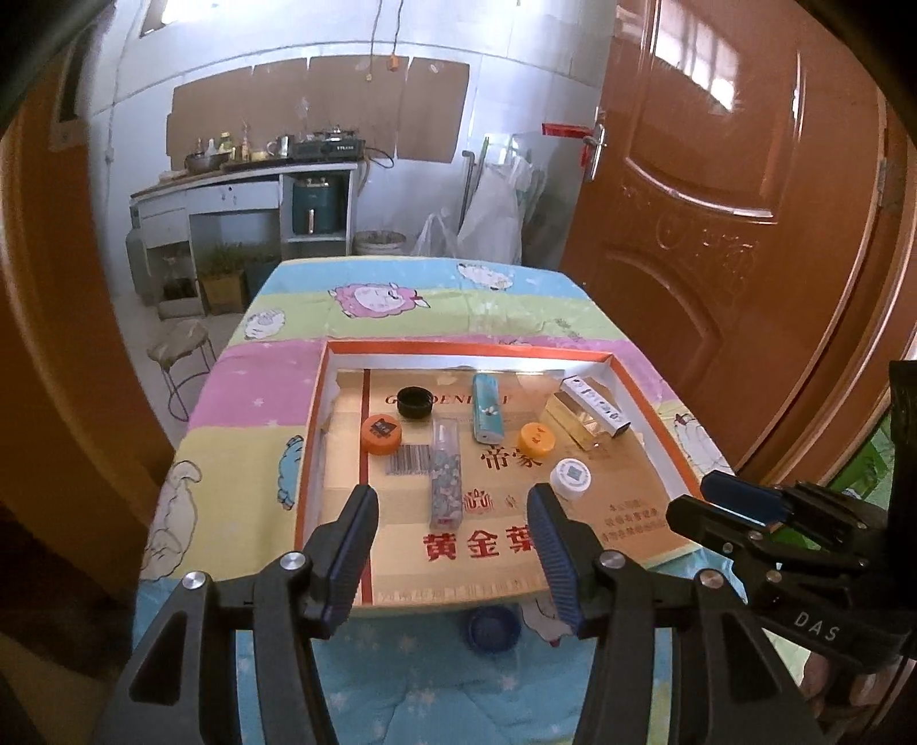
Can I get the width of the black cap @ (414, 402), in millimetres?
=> I'd put it at 32 mm.
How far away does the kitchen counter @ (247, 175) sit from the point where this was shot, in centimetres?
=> Its depth is about 108.5 cm.
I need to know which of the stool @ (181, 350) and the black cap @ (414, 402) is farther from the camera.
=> That would be the stool.
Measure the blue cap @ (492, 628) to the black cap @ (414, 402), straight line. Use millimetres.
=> The distance is about 185 mm.
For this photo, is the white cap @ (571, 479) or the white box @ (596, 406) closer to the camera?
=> Pretty sure it's the white cap.
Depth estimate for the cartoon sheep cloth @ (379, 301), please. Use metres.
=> That's 0.440 m.
